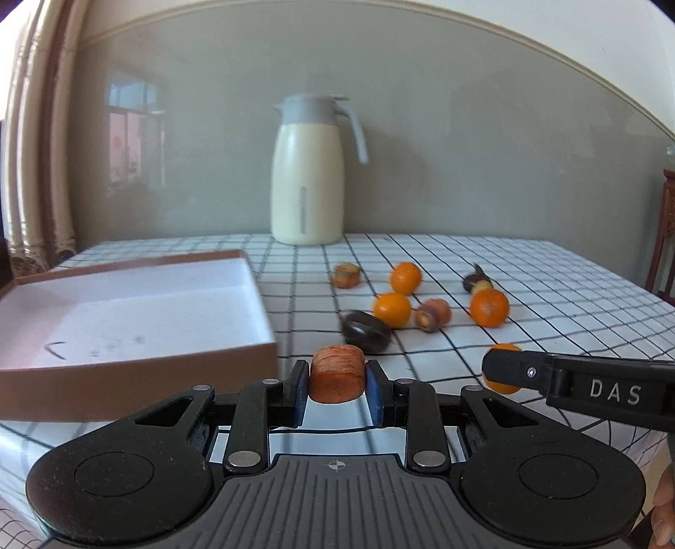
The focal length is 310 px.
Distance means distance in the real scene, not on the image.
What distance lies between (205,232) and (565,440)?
675 mm

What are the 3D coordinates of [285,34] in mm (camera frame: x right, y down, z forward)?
(-108, -529, 484)

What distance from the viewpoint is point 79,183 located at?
531mm

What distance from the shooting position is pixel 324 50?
0.507 metres

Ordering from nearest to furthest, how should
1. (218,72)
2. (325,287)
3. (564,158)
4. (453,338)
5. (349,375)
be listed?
(349,375), (453,338), (325,287), (218,72), (564,158)

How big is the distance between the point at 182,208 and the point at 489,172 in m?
0.686

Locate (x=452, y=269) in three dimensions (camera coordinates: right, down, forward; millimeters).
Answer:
(173, -33, 453)

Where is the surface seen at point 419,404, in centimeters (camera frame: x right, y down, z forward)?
(2.4, 3.3, 8.6)

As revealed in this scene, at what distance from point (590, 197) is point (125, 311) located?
42.67 inches

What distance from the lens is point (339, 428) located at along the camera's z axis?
0.570 ft

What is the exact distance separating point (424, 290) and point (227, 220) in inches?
17.28

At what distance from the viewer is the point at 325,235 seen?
535 mm

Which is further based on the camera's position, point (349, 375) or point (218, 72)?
point (218, 72)

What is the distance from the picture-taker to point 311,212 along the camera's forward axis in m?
0.508

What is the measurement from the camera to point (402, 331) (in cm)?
28.1

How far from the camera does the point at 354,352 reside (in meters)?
0.145

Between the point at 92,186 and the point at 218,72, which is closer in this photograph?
the point at 218,72

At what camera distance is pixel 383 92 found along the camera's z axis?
21.72 inches

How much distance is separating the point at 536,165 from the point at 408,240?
1.382 ft

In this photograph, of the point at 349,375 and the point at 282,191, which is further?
the point at 282,191

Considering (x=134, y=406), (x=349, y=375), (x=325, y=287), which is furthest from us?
(x=325, y=287)

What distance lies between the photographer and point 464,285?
366 mm

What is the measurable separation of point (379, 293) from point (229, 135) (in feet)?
1.499
